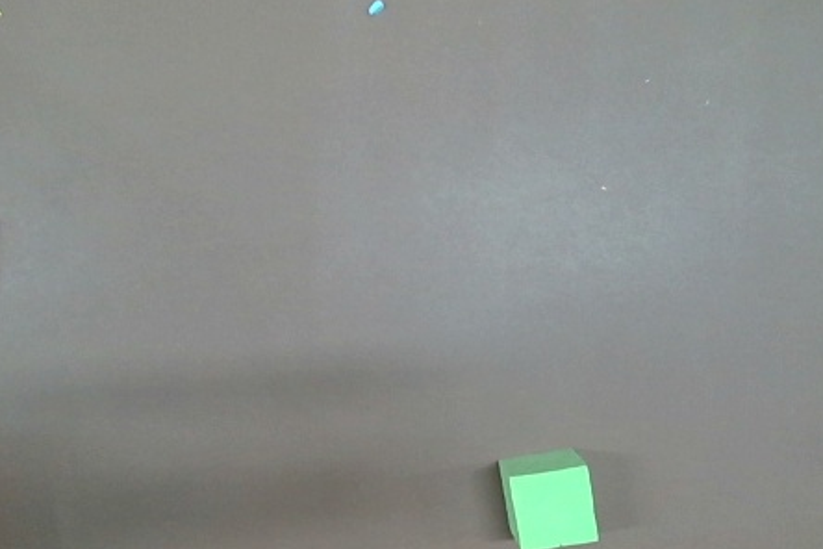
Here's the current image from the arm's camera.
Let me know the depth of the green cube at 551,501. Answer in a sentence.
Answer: The green cube at 551,501 sits 53.1 cm from the camera.
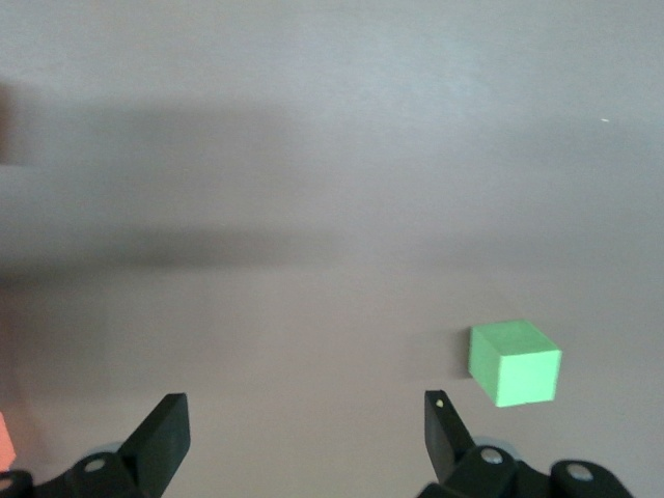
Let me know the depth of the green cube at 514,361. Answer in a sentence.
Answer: The green cube at 514,361 sits 37.5 cm from the camera.
